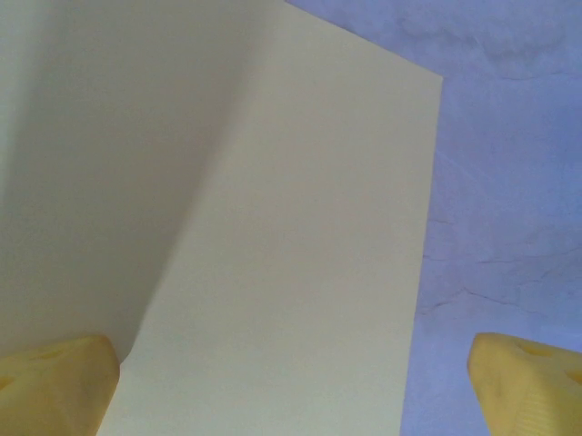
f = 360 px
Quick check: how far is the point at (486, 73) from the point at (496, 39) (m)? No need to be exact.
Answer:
I'd say 0.02 meters.
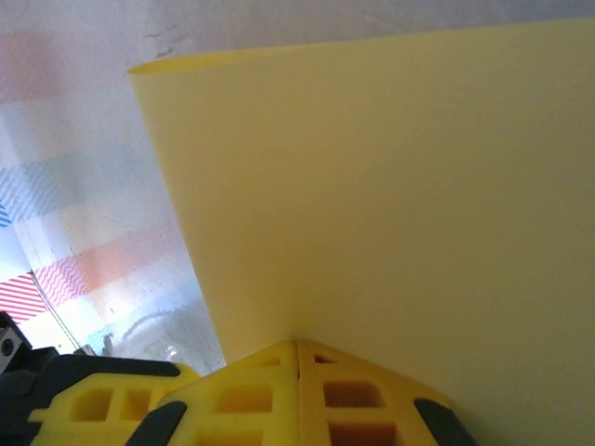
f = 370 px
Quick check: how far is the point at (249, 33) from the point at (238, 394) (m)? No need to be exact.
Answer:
I'd say 0.07 meters.
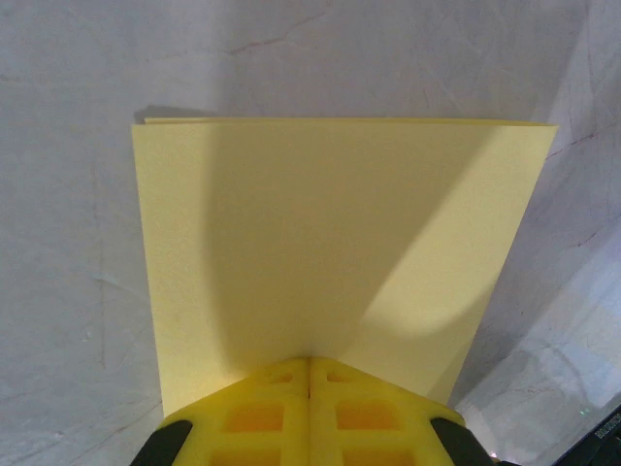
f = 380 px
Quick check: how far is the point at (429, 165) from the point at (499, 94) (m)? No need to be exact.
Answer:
I'd say 0.03 meters.
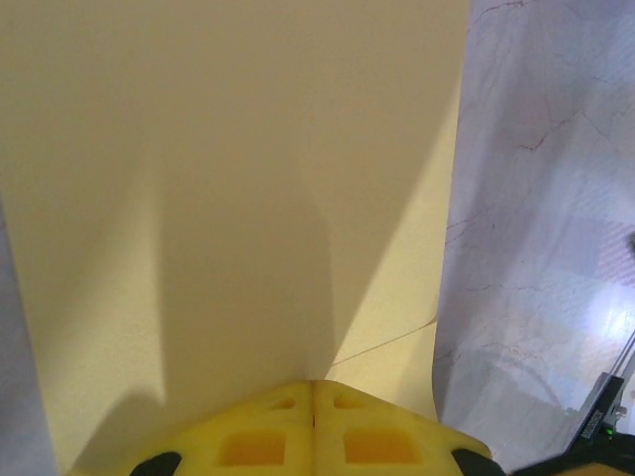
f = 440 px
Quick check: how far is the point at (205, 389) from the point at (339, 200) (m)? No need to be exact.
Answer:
I'd say 0.04 meters.
